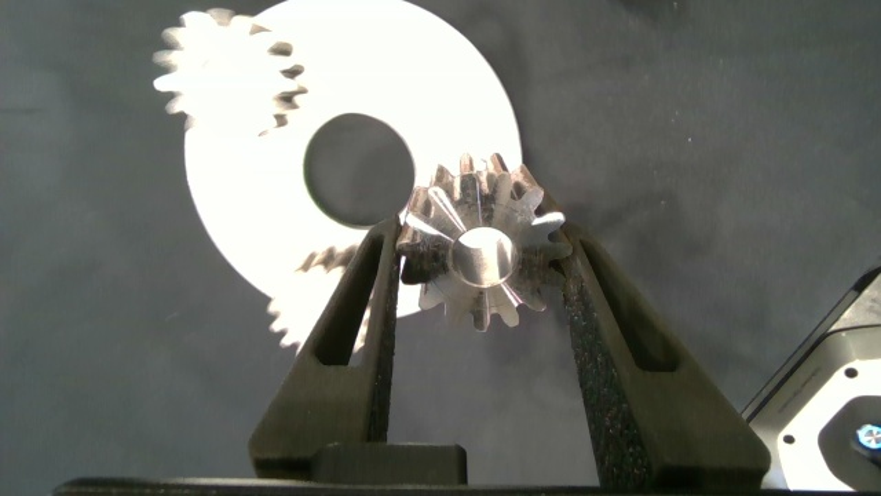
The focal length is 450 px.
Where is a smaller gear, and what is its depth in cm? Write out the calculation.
Position in the image: (478, 250)
Edges: (459, 319), (508, 171)
Size in pixels = √((508 - 459)² + (319 - 171)²) = 156 px
Real size ≈ 3.9 cm
Distance from the camera = focal length × real size / size in pixels = 450 × 3.9 / 156 = 11.2 cm
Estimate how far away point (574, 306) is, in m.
0.105
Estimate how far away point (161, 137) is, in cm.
18.7
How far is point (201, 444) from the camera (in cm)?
24.0
